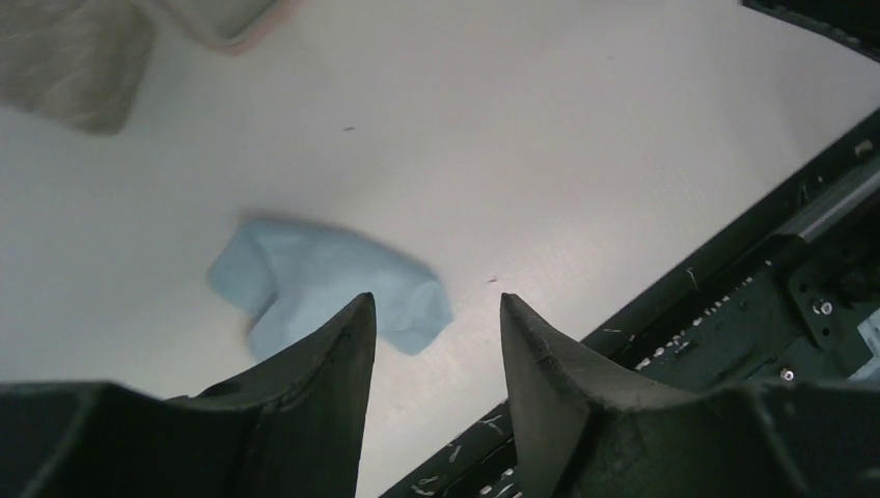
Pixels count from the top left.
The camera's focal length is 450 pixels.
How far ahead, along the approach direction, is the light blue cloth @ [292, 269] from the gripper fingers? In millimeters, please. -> Close to 71 millimeters.
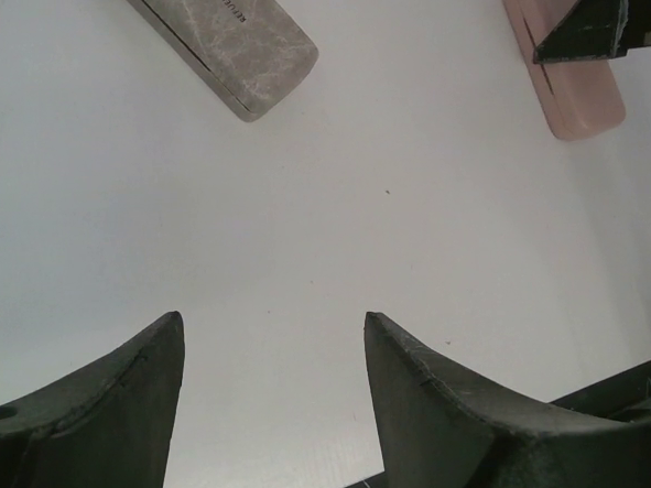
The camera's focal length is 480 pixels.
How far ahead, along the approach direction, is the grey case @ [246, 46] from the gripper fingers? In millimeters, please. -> Close to 218 millimeters.
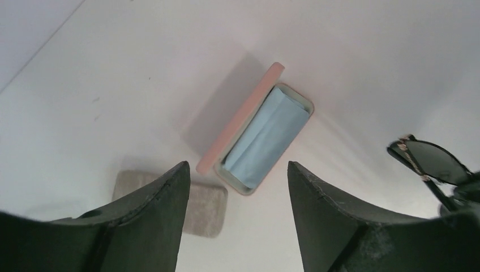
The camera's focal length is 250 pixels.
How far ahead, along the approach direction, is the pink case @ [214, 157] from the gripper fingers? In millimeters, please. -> Close to 79 millimeters.
